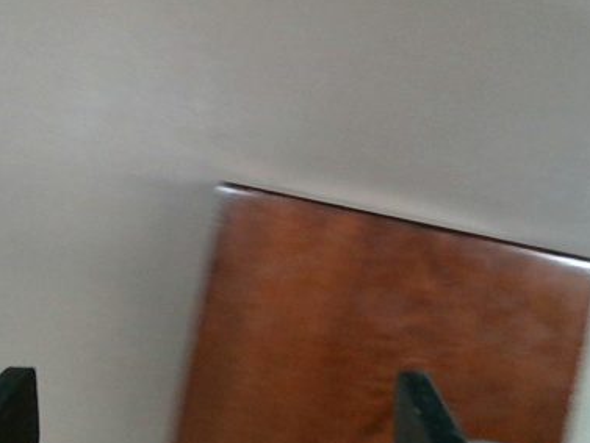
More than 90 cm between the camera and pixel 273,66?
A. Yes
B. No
B

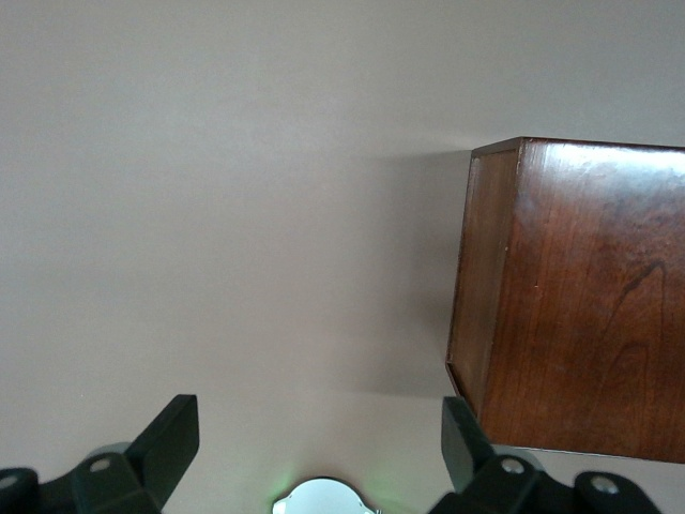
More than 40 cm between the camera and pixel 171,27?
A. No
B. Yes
B

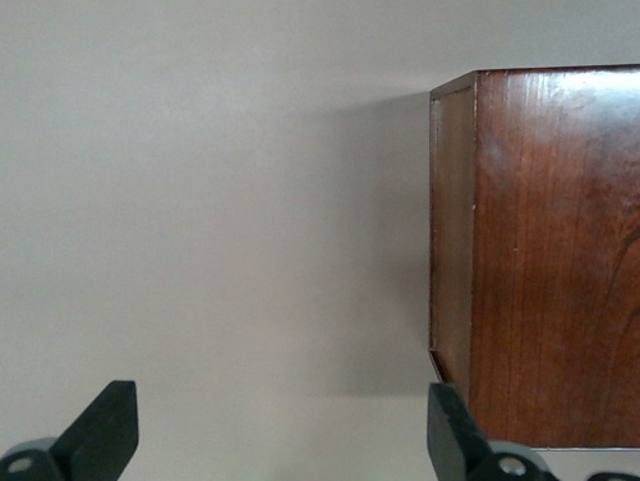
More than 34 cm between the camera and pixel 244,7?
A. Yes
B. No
A

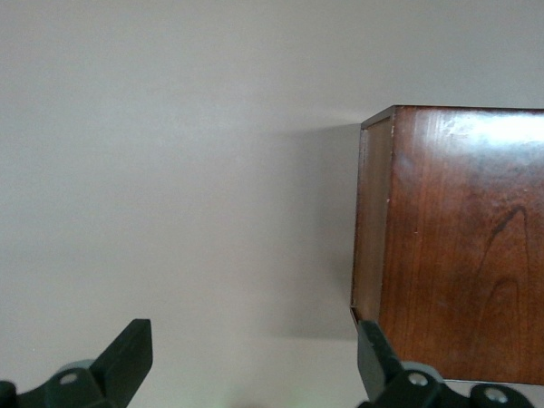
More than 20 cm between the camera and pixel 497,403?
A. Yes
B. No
B

